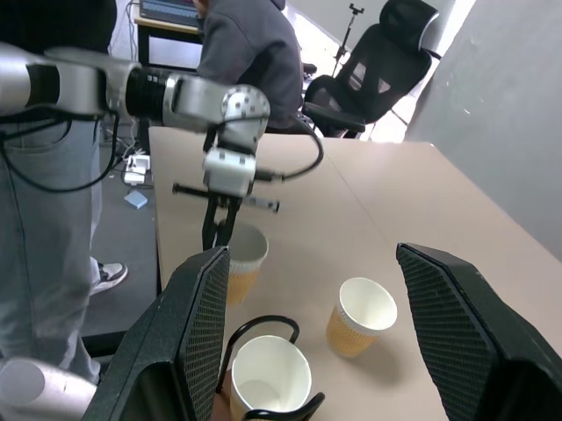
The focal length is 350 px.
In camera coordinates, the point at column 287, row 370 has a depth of 14 inches.
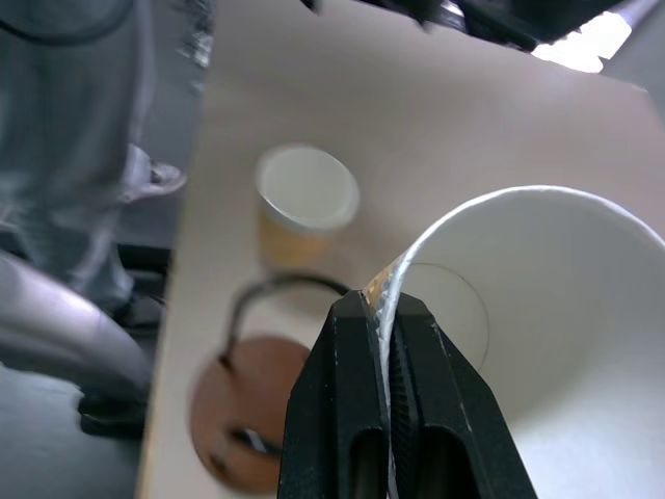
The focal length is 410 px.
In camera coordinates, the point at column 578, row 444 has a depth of 4 inches.
